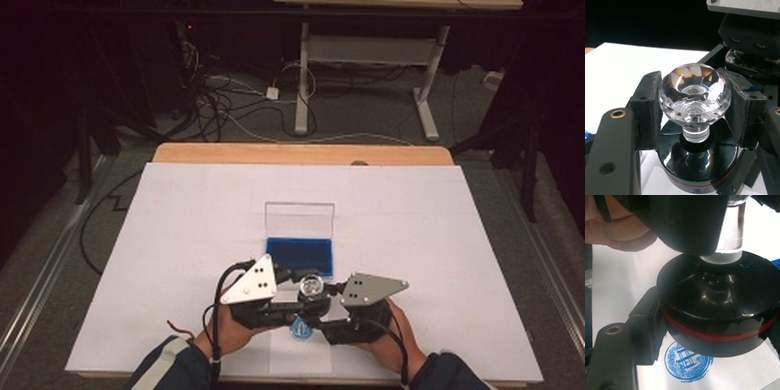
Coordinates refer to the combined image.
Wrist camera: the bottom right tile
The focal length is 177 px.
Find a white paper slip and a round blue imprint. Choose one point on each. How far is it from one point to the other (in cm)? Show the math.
White paper slip: at (755, 369), depth ≈ 15.2 cm
Round blue imprint: at (685, 360), depth ≈ 15.9 cm
Gap in the image plane ≈ 6.1 cm
Depth gap = 15.9 - 15.2 = 0.7 cm
Total distance = √(gap in the image plane² + depth gap²) = √(6.1² + 0.7²) = 6.1 cm
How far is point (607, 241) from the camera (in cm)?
13.8
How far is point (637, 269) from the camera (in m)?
0.253
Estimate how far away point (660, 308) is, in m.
0.082
